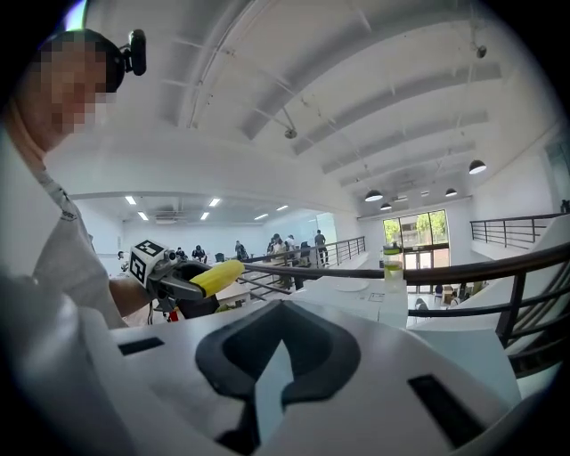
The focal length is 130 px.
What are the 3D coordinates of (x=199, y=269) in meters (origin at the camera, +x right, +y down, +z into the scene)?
(-0.200, 0.087, 0.277)

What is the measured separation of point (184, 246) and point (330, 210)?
6.123 metres

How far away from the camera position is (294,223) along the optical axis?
5842 mm

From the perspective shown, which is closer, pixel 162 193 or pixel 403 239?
pixel 162 193

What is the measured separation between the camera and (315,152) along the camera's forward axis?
3474mm

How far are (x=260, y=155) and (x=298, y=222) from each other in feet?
11.378

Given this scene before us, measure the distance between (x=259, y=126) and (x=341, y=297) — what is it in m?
2.969

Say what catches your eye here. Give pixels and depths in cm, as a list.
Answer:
- corn cob (216, 276): 22.1 cm

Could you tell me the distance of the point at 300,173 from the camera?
3.629 m

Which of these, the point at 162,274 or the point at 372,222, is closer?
the point at 162,274

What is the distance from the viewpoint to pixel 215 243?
18.333ft

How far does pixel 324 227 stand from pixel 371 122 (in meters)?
3.920

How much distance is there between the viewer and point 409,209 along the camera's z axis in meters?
4.685

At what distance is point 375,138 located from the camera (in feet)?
9.260

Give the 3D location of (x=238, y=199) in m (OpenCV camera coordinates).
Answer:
(-0.890, -0.624, 2.442)

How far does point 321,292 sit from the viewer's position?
20.17 inches

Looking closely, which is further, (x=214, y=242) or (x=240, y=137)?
(x=214, y=242)

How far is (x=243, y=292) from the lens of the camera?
1334 mm
